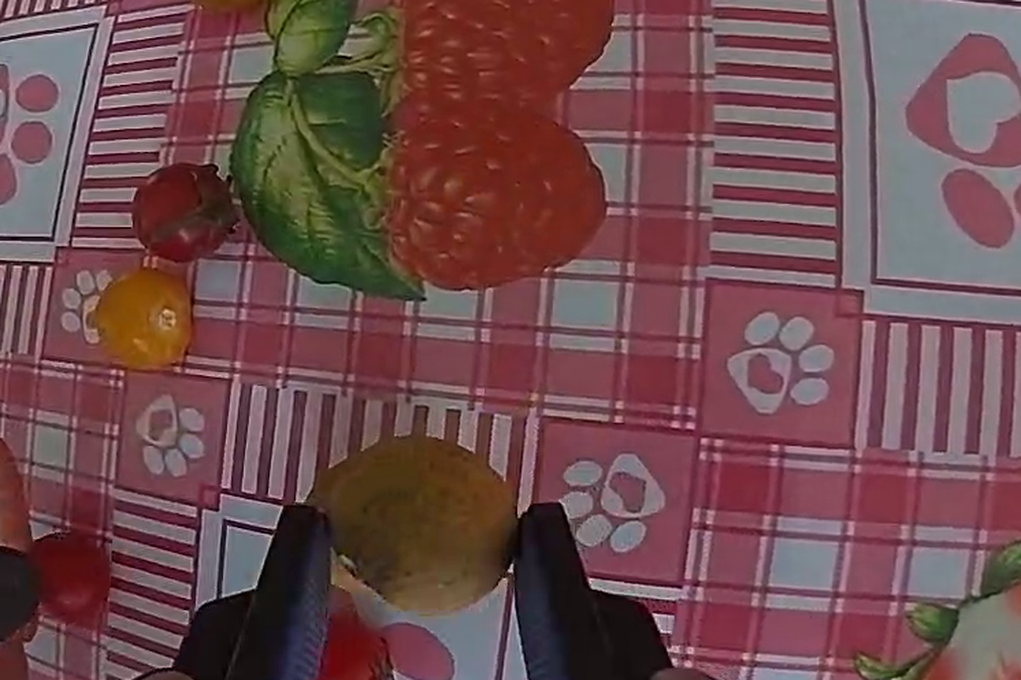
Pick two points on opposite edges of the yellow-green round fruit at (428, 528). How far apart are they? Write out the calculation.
True size ≈ 2.6 cm
Edge pixels: (384, 441), (469, 607)
Apparent size = √((469 − 384)² + (607 − 441)²) = 186 px
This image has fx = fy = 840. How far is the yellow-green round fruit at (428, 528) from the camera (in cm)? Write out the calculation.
Depth = focal length × true size ÷ apparent size = 840 × 2.6 ÷ 186 = 11.7 cm
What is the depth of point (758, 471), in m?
0.142
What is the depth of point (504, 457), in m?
0.158
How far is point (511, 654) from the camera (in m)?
0.152
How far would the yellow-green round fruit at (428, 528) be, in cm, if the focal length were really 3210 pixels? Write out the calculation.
Depth = focal length × true size ÷ apparent size = 3210 × 2.6 ÷ 186 = 44.9 cm
